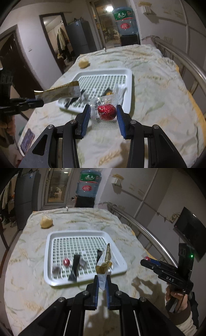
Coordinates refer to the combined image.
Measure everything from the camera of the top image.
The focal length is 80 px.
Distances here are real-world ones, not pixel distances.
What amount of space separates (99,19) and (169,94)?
9.444ft

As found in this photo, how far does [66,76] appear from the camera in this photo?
1.837 feet

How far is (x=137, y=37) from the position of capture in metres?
0.735

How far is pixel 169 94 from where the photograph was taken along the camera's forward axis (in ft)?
0.721

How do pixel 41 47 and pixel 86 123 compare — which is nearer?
pixel 86 123

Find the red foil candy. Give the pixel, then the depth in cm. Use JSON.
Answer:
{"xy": [106, 112], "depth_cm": 10.3}

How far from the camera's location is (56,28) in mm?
2731

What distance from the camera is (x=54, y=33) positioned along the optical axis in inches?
116.09

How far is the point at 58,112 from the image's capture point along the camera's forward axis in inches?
12.06

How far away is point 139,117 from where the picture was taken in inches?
8.27

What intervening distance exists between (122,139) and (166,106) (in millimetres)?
181

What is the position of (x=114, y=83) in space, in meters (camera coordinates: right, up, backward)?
(0.053, 0.014, -0.350)

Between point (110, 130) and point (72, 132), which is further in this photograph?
point (110, 130)

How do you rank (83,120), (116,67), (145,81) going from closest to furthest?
(83,120), (145,81), (116,67)

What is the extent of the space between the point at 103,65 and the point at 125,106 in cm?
35.7

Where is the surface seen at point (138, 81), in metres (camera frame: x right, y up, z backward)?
(0.159, 0.021, -0.316)

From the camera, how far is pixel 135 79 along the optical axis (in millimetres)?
333

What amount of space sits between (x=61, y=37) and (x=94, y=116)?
3752 millimetres
